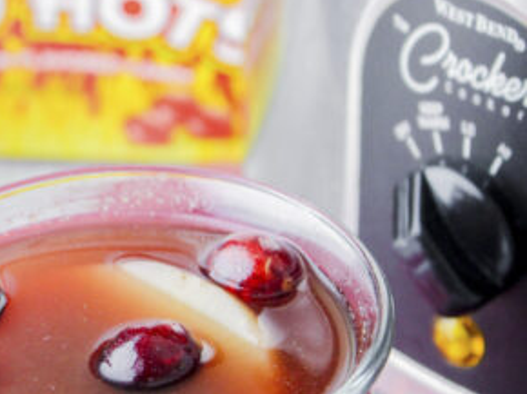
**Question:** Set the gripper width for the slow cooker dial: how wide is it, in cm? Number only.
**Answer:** 3.3

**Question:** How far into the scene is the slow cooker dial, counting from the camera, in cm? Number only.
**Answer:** 47.4

